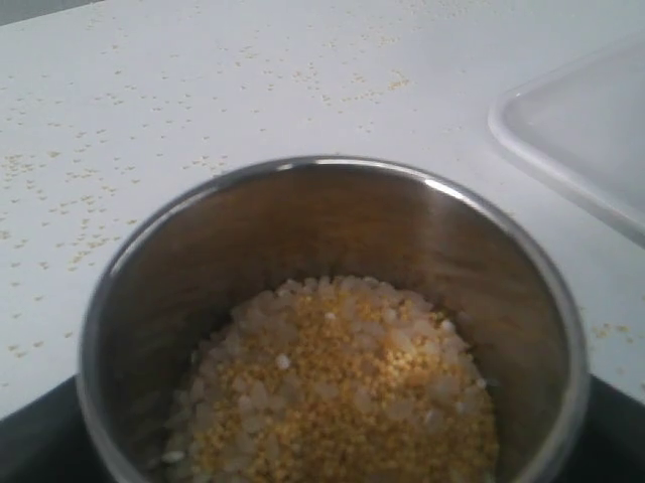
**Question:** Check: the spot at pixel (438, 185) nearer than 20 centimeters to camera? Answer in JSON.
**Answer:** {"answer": true}

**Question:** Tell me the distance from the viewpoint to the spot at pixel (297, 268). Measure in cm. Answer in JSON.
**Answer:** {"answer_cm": 11.9}

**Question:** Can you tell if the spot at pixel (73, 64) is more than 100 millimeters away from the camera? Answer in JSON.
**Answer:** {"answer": true}

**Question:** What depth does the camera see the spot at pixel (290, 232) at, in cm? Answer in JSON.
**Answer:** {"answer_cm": 11.3}

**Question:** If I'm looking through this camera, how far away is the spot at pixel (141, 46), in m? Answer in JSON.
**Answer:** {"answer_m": 0.299}

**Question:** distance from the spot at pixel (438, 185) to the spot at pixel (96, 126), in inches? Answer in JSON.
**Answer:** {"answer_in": 7.7}

